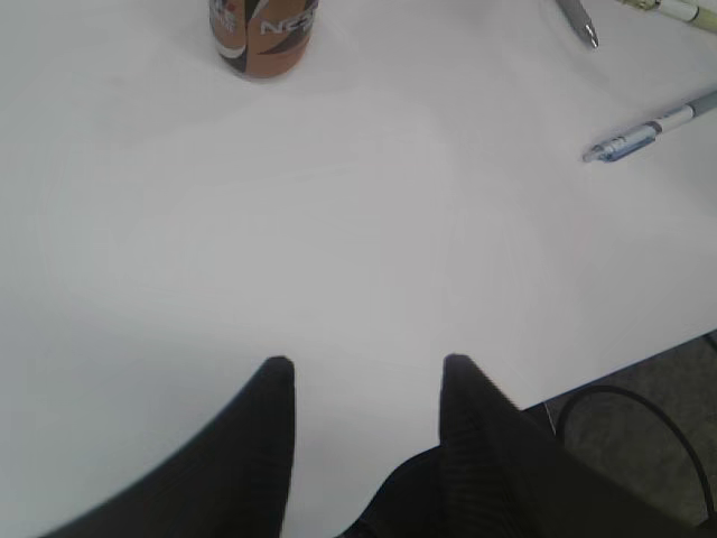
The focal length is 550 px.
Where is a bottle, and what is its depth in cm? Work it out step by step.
Location: (262, 36)
Edges: (215, 38), (308, 38)
Span in the image = 308 − 215 = 93 px
Real span ≈ 5.1 cm
Depth = focal length × real span / span in the image = 550 × 5.1 / 93 = 30.2 cm
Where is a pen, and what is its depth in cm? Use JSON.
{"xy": [611, 150], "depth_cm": 37.7}
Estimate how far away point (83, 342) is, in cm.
29.3
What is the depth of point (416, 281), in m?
0.34
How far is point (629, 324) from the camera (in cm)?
37.2
